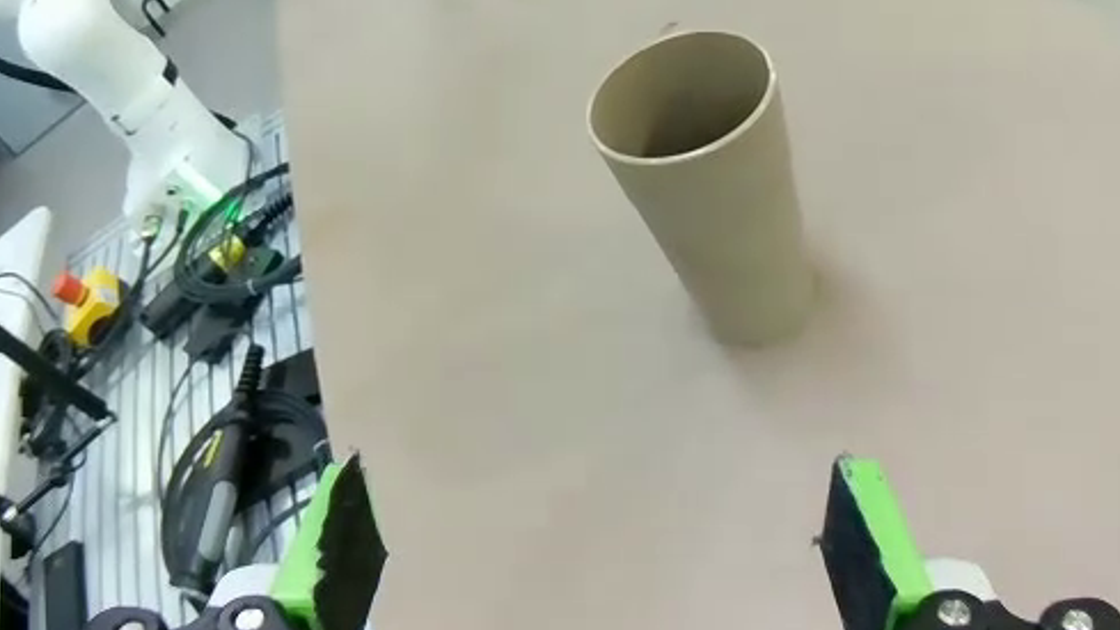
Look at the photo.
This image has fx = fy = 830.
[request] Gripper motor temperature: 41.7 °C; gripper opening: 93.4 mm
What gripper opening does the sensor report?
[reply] The sensor reports a gripper opening of 93.4 mm.
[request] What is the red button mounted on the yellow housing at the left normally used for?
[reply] It is normally used to stop a machine immediately in an emergency.
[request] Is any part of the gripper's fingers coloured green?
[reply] Yes, the gripper's fingers are partly bright green.
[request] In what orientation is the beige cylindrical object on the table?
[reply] Standing upright
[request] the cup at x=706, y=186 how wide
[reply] 2.9 inches.
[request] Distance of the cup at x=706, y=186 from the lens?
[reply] 13.5 inches.
